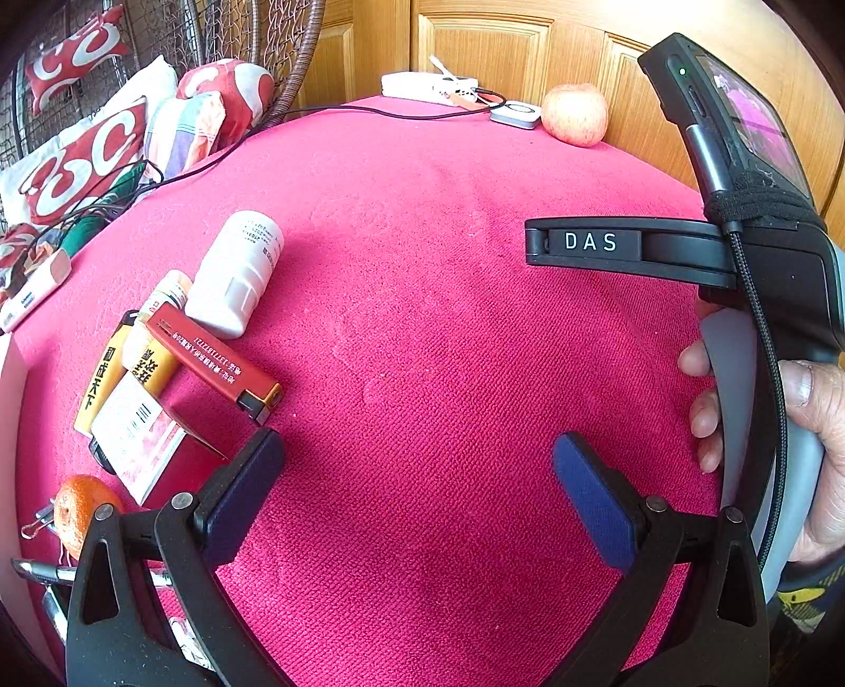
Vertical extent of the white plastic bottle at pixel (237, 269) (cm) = 3.7
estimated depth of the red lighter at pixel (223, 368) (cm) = 11.5
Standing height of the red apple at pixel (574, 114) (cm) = 7.5
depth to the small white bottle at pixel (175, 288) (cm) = 14.3
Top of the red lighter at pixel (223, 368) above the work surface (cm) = 2.4
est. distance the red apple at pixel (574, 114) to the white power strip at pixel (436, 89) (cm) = 21.8
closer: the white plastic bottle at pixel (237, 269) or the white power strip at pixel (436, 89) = white plastic bottle
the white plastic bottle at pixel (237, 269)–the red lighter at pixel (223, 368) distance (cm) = 4.6
